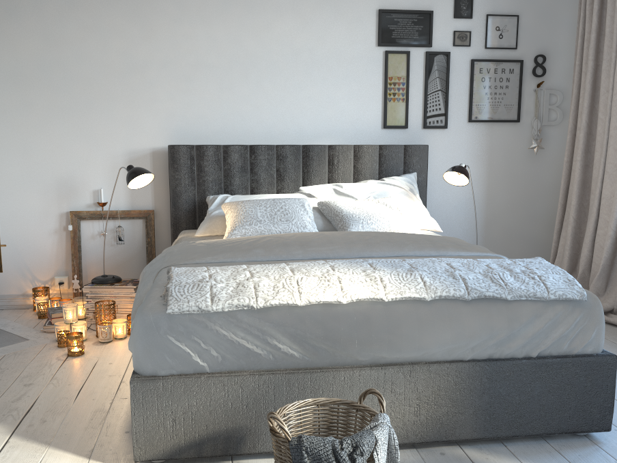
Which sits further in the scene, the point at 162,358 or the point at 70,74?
the point at 70,74

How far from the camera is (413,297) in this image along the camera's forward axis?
6.51ft

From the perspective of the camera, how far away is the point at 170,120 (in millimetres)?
3896

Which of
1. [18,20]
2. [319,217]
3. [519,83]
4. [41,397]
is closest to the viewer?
[41,397]

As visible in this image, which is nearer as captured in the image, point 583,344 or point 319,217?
point 583,344

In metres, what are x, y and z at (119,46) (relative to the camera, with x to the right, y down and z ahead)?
(-1.18, -1.16, 3.79)

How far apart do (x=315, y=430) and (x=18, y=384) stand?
156 centimetres

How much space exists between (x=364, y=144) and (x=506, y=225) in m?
1.19

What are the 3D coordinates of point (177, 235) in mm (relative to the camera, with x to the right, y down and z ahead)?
(-836, 24, 3834)

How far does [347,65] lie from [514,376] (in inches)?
101

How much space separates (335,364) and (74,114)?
8.78 ft

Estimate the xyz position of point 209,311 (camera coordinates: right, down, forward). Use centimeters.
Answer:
(-31, 25, 188)

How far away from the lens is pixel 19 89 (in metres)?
3.74

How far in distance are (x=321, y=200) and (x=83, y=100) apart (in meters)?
1.64

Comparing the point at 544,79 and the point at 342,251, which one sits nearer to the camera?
the point at 342,251

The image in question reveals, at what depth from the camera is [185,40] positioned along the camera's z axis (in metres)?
3.84

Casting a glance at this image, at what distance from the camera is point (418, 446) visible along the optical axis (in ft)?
6.86

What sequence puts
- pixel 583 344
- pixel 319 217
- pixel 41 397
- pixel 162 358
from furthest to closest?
pixel 319 217, pixel 41 397, pixel 583 344, pixel 162 358

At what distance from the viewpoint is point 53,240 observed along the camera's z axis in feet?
12.8

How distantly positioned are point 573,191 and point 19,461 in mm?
3381

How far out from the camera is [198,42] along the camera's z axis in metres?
3.86

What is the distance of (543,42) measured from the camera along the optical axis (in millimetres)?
4188

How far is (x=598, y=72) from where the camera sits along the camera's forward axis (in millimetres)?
3790
